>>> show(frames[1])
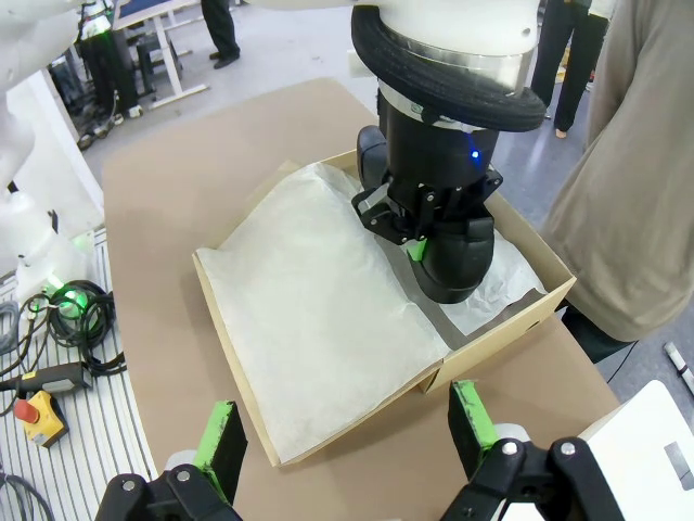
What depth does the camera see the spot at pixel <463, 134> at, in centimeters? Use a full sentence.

The spot at pixel <463, 134> lies at roughly 21.4 centimetres from the camera.

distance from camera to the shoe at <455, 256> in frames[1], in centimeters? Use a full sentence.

The shoe at <455, 256> in frames[1] has a depth from the camera of 32.8 centimetres.

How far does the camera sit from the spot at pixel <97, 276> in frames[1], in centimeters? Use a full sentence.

From where the picture was taken, the spot at pixel <97, 276> in frames[1] is about 71.8 centimetres away.

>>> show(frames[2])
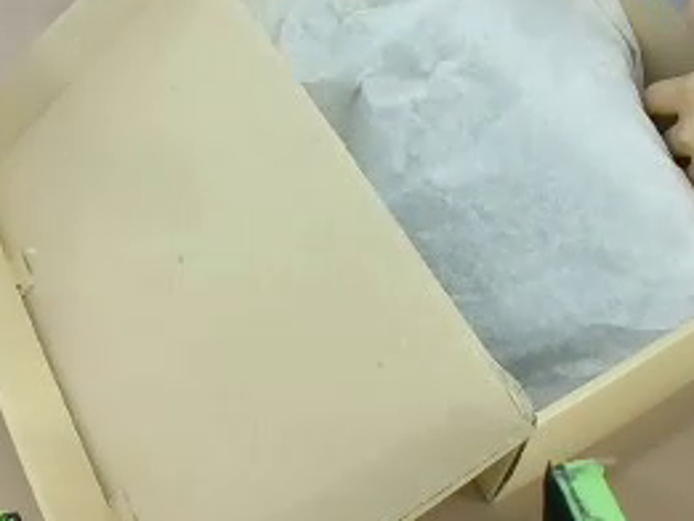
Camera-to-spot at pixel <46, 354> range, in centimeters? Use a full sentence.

The spot at pixel <46, 354> appears at a camera distance of 50.7 centimetres.

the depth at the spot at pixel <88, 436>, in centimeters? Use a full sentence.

The camera depth at the spot at pixel <88, 436> is 48.6 centimetres.

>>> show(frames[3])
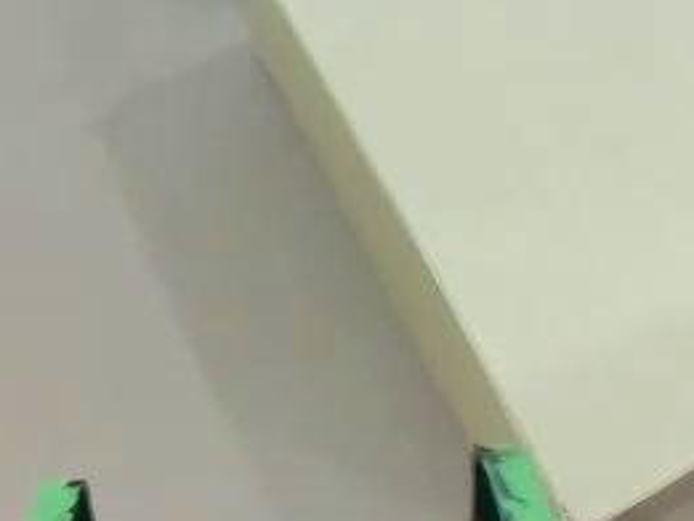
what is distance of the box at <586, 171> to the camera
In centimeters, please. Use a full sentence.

The camera's distance to the box at <586, 171> comes out to 38.1 centimetres.

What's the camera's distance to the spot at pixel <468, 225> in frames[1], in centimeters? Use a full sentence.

The camera's distance to the spot at pixel <468, 225> in frames[1] comes out to 31.2 centimetres.

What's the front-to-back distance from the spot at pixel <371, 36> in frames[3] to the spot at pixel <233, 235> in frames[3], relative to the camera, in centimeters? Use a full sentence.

Subtracting the depth of the spot at pixel <371, 36> in frames[3] from that of the spot at pixel <233, 235> in frames[3] gives 11.3 centimetres.

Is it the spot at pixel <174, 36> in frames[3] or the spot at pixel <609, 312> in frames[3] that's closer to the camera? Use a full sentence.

Between the spot at pixel <609, 312> in frames[3] and the spot at pixel <174, 36> in frames[3], the nearer to the camera turns out to be the spot at pixel <609, 312> in frames[3].

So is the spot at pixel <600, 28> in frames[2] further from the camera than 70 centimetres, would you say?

nope

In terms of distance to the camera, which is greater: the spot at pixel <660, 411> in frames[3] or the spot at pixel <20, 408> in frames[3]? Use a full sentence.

Between the spot at pixel <660, 411> in frames[3] and the spot at pixel <20, 408> in frames[3], the one lying at greater depth is the spot at pixel <20, 408> in frames[3].

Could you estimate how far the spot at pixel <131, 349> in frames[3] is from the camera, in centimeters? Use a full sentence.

Seen from the camera, the spot at pixel <131, 349> in frames[3] lies at a depth of 52.2 centimetres.

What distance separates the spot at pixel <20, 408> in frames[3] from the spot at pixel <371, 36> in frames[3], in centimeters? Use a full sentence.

The Euclidean distance from the spot at pixel <20, 408> in frames[3] to the spot at pixel <371, 36> in frames[3] measures 28.7 centimetres.

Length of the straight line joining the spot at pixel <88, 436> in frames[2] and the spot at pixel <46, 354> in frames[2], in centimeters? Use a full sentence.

The 3D distance between the spot at pixel <88, 436> in frames[2] and the spot at pixel <46, 354> in frames[2] comes to 5.4 centimetres.

